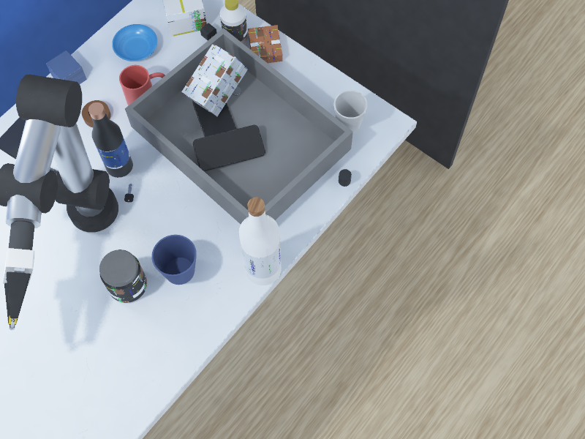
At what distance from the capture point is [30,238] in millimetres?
1491

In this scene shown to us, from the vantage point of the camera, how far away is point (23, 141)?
1.47m

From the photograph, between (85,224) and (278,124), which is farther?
(278,124)

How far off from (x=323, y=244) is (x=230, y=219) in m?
0.70

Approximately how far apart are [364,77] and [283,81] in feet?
2.23

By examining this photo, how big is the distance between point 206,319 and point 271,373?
0.64m

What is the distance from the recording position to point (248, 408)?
7.294 feet

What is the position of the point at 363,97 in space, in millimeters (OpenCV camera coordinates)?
(155, -265, 1797)

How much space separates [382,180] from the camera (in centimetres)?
251.3

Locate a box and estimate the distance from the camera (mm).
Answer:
[215,80], 1785 mm

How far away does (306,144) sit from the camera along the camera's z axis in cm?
184.3

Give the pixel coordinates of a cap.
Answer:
(344, 177)

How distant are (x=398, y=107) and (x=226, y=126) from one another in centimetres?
77.0

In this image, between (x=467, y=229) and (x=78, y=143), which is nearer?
(x=78, y=143)

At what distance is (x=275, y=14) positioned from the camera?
8.322ft

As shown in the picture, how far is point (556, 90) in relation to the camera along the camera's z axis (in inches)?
104.13

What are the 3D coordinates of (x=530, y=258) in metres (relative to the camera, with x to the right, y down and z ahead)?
(0.692, 0.114, 2.400)

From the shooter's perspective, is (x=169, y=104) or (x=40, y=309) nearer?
(x=40, y=309)

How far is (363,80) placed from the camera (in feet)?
8.13
